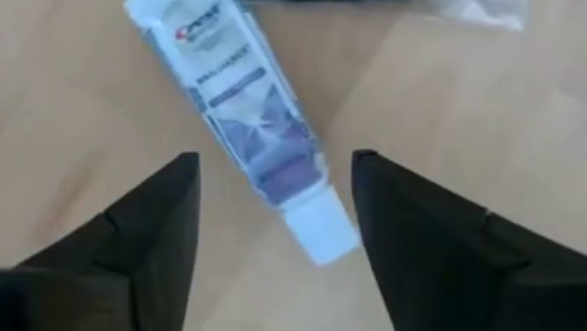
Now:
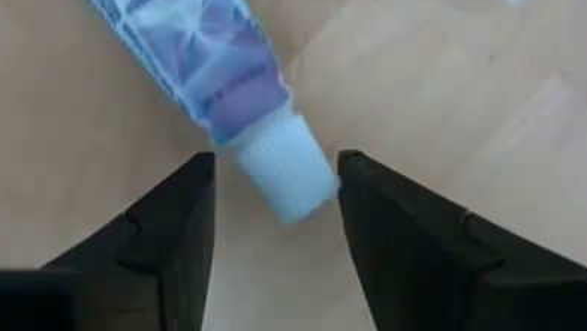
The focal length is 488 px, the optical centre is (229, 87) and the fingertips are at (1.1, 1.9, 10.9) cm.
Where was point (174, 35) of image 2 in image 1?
[242, 127]
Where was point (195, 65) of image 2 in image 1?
[255, 151]
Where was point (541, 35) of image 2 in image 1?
[542, 52]
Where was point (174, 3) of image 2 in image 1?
[243, 102]
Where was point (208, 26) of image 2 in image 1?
[266, 123]
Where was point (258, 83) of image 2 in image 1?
[300, 166]
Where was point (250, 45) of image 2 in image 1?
[296, 138]
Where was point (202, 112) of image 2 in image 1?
[259, 184]
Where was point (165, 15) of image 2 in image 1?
[236, 111]
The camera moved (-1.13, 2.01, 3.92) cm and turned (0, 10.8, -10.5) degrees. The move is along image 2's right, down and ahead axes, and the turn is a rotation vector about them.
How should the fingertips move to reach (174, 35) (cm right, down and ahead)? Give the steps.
Match in image 1: (242, 127)
Lens distortion: small
Corrected for the turn = (242, 127) rotated by (0, -10.8, 10.5) degrees = (142, 121)
Parallax in y = 121 − 35 = 86 px
Pixels from centre = 121 − 87 = 34 px
Depth = (focal length × move down − pixels from centre × move ahead) ÷ parallax = (488 × 2.01 − 34 × 3.92) ÷ 86 = (980.88 − 133.28) ÷ 86 = 847.6 ÷ 86 = 9.9 cm
Right of the camera = (x − centre x) × depth ÷ focal length = (174 − 229) × 9.9 ÷ 488 = -1.1 cm
Down from the camera = (y − centre y) × depth ÷ focal length = (35 − 87) × 9.9 ÷ 488 = -1.1 cm
From the fingertips = (right, down, depth) − fingertips = (-1.1, -1.1, 9.9) − (1.1, 1.9, 10.9) = (-2.2, -3.0, -1.0) cm
Would closing now pinch that exact spot? no
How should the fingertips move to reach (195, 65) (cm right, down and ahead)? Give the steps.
Match in image 1: (255, 151)
Lens distortion: small
Corrected for the turn = (255, 151) rotated by (0, -10.8, 10.5) degrees = (151, 147)
Parallax in y = 147 − 65 = 82 px
Pixels from centre = 147 − 87 = 60 px
Depth = (focal length × move down − pixels from centre × move ahead) ÷ parallax = (488 × 2.01 − 60 × 3.92) ÷ 82 = (980.88 − 235.2) ÷ 82 = 745.68 ÷ 82 = 9.1 cm
Right of the camera = (x − centre x) × depth ÷ focal length = (195 − 229) × 9.1 ÷ 488 = -0.6 cm
Down from the camera = (y − centre y) × depth ÷ focal length = (65 − 87) × 9.1 ÷ 488 = -0.4 cm
From the fingertips = (right, down, depth) − fingertips = (-0.6, -0.4, 9.1) − (1.1, 1.9, 10.9) = (-1.7, -2.3, -1.8) cm
Would closing now pinch that exact spot? no
